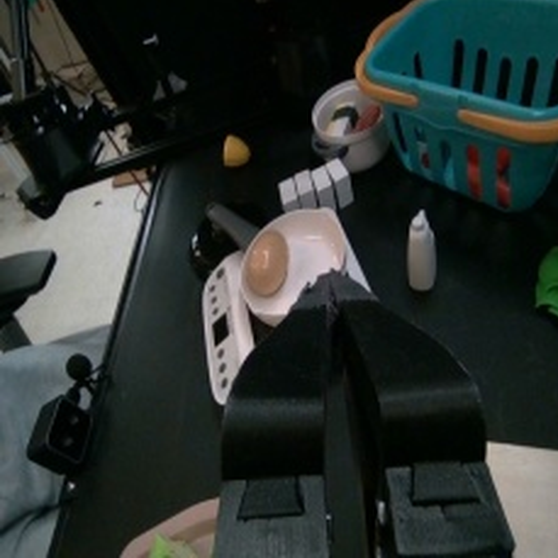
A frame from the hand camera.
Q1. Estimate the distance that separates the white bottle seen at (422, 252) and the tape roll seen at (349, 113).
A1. About 9 in

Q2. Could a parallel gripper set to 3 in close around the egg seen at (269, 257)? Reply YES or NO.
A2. YES

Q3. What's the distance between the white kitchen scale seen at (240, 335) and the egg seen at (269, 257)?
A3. About 3 in

